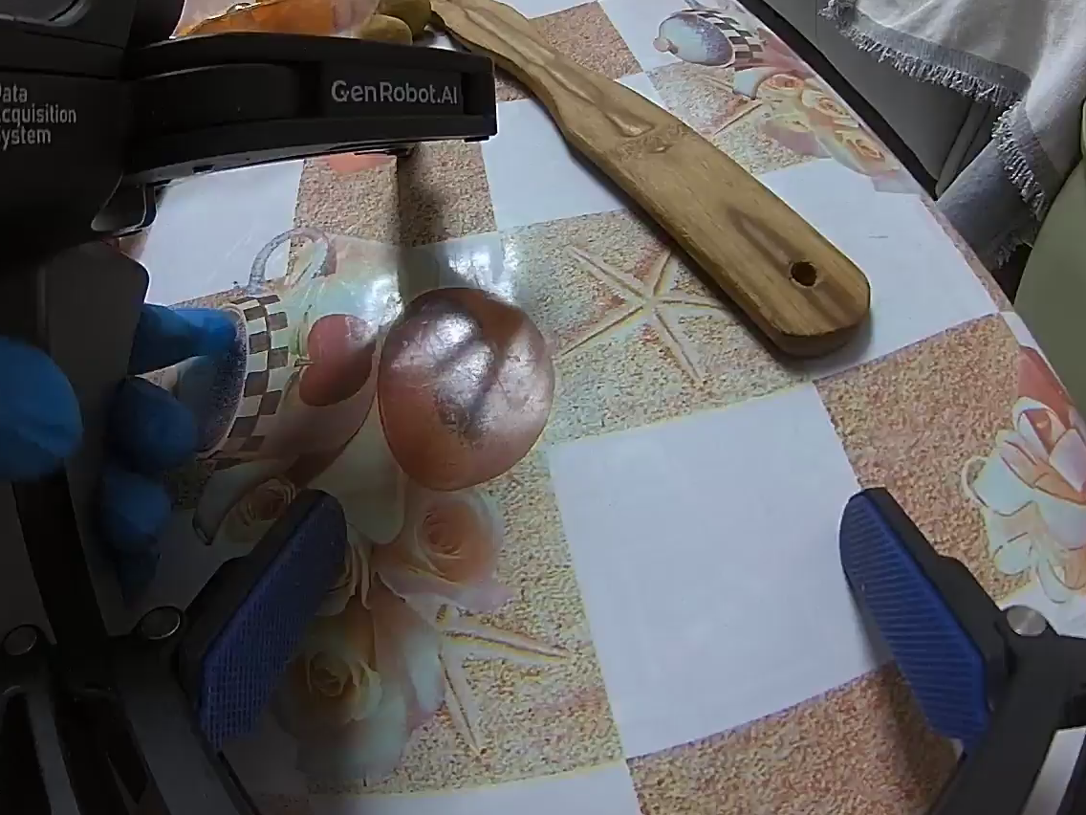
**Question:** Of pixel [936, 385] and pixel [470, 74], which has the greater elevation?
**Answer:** pixel [470, 74]

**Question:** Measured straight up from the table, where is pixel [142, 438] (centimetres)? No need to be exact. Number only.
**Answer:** 3

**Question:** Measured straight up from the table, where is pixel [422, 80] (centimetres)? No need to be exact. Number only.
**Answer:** 5

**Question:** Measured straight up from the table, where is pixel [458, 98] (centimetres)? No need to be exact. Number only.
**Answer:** 4

